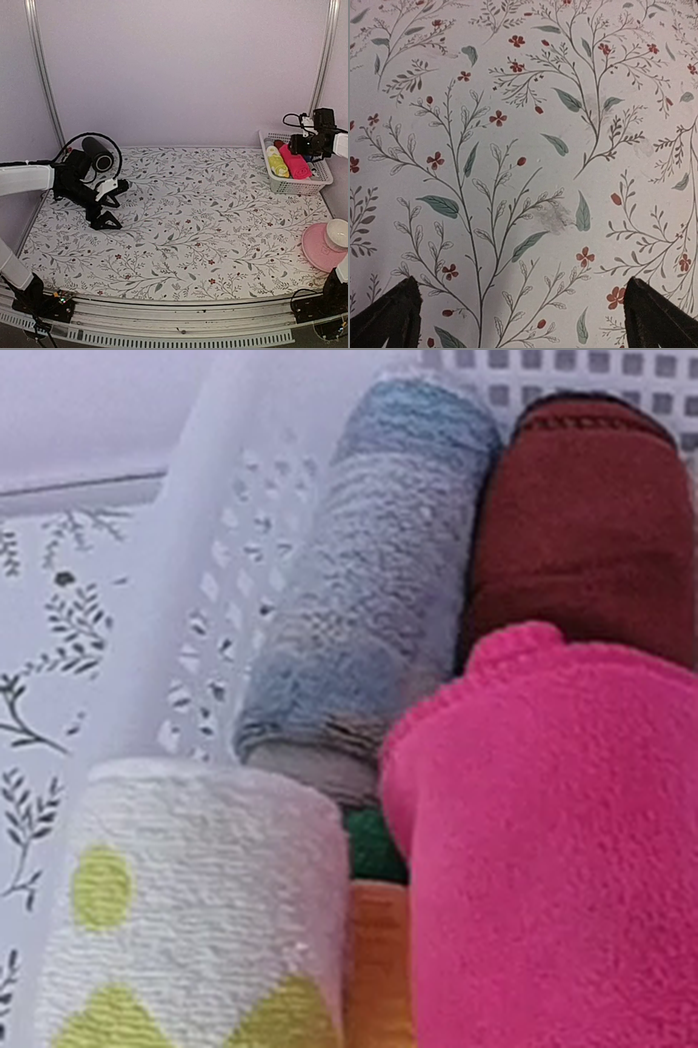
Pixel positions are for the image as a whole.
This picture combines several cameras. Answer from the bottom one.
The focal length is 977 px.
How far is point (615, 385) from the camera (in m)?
0.291
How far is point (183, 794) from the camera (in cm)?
16.8
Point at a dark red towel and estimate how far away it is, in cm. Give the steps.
Location: (582, 531)
Endpoints: (476, 525), (697, 533)
Size in pixels = √((697 − 476)² + (533 − 525)²) = 221 px
Physical size ≈ 6.4 cm
Distance = focal length × physical size / size in pixels = 977 × 6.4 / 221 = 28.3 cm
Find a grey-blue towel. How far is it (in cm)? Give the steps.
Location: (367, 583)
Endpoints: (293, 557), (458, 618)
Size in pixels = √((458 − 293)² + (618 − 557)²) = 176 px
Physical size ≈ 4.8 cm
Distance = focal length × physical size / size in pixels = 977 × 4.8 / 176 = 26.6 cm
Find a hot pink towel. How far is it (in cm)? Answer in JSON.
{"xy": [633, 1012], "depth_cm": 14.7}
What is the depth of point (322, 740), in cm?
22.8
